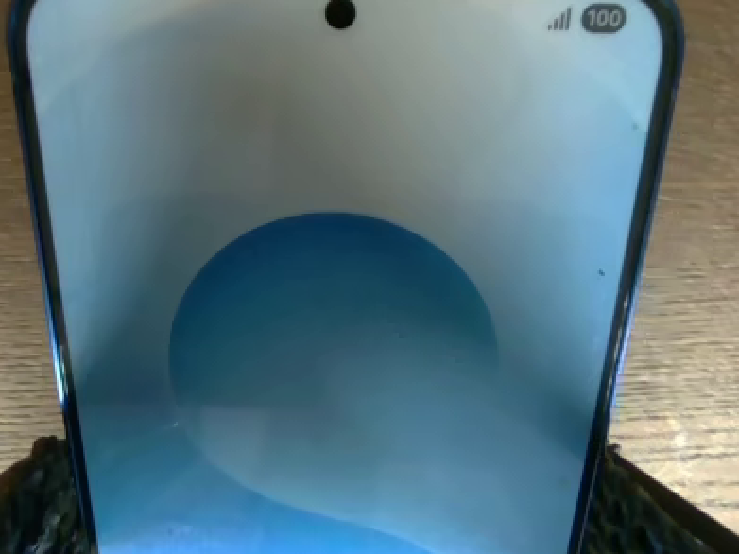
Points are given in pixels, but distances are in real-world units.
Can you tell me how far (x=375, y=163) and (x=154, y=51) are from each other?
1.12 inches

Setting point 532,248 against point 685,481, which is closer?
point 532,248

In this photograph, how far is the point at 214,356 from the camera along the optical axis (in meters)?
0.082

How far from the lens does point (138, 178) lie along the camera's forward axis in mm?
73

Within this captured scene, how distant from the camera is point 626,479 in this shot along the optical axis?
0.084 meters

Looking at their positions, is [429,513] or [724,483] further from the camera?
[724,483]

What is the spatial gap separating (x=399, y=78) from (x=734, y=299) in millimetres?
137

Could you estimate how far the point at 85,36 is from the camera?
68mm

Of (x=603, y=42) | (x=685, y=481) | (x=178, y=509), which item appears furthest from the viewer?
(x=685, y=481)

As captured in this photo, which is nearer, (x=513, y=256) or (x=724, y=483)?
(x=513, y=256)

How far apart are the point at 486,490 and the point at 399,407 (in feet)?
0.063

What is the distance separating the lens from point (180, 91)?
0.070m

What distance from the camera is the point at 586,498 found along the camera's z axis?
9.3 cm

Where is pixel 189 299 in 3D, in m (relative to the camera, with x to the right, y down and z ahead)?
(-0.023, 0.003, 0.079)

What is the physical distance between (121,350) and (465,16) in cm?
6.0

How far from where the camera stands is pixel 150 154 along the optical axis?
7.2cm

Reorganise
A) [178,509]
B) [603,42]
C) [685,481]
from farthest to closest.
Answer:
[685,481] > [178,509] > [603,42]

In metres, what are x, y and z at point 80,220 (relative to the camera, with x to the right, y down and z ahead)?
(-0.036, -0.007, 0.074)

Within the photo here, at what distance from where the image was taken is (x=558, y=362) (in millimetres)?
84

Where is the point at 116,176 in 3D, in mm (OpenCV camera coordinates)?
(-31, -12, 72)

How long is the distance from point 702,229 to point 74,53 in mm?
150

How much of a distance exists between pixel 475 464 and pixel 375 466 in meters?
0.014

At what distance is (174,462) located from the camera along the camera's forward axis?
8.7 centimetres
